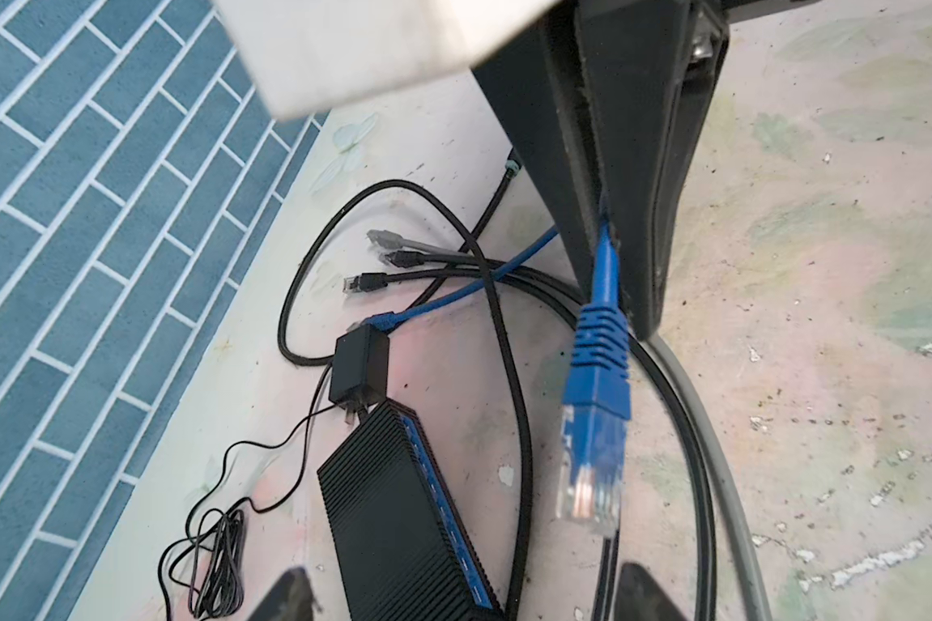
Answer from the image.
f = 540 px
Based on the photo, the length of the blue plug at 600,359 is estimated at 6.2 centimeters.
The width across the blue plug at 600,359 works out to 1.3 centimeters.
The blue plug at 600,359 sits 11.4 centimeters from the camera.
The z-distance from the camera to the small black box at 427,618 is 24.6 centimeters.
